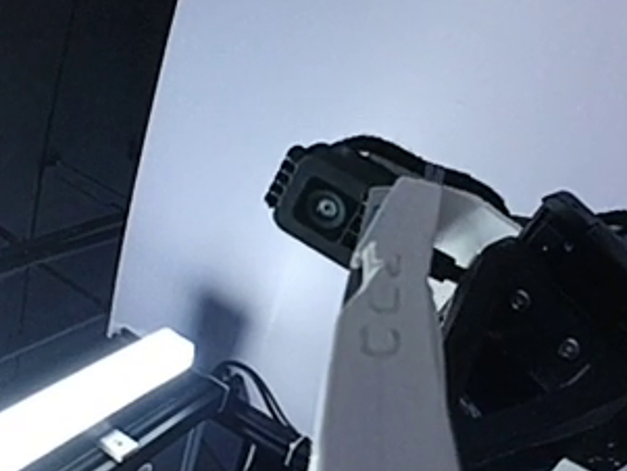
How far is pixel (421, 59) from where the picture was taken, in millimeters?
approximately 657 mm
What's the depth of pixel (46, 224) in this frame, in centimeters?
approximately 323.3 cm
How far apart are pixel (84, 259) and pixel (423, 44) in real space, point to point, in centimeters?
approximately 284.0 cm
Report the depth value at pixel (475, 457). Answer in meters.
approximately 0.182 m
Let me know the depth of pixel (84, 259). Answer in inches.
approximately 127.0 in
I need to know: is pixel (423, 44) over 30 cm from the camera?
yes
